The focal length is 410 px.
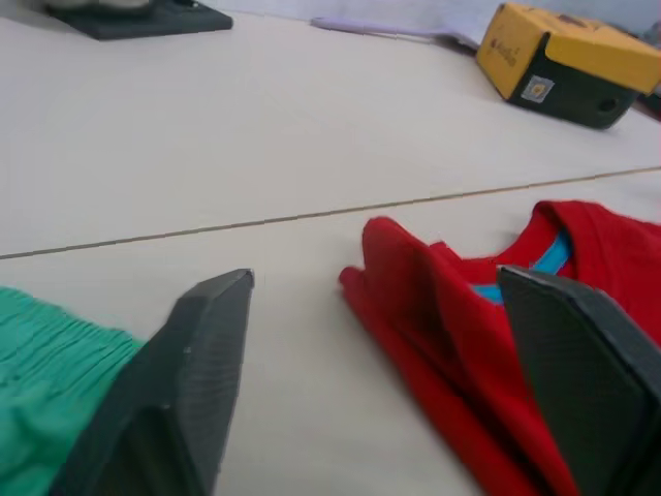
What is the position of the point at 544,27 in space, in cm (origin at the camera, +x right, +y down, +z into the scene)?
(21.5, -22.1, 40.2)

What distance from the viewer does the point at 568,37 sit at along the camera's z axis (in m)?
0.387

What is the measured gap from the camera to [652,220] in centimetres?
28.8

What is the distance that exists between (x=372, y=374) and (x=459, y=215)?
0.127 metres

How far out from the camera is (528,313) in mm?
85

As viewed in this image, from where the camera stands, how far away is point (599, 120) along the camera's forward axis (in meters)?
0.435

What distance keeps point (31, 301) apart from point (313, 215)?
0.401 feet

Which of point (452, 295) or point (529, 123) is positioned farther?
point (529, 123)

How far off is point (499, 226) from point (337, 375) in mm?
147

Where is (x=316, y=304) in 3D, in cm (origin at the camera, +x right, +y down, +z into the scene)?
(-0.6, 2.2, 16.1)

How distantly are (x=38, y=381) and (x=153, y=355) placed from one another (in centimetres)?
6.2

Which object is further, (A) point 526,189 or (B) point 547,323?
(A) point 526,189

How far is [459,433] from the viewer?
13.3 cm

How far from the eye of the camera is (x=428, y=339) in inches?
5.81

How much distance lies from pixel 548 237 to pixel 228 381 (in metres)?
0.211

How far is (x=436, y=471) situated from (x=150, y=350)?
98 millimetres

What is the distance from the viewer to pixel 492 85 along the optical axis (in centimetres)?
48.1

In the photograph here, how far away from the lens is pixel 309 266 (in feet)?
0.581

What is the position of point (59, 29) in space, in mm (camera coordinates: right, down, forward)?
(-212, -171, 314)

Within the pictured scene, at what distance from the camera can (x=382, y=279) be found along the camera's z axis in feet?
0.509

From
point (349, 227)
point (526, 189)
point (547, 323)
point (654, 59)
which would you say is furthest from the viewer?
point (654, 59)

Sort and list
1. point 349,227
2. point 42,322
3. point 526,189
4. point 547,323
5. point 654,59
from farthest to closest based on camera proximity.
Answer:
point 654,59
point 526,189
point 349,227
point 42,322
point 547,323
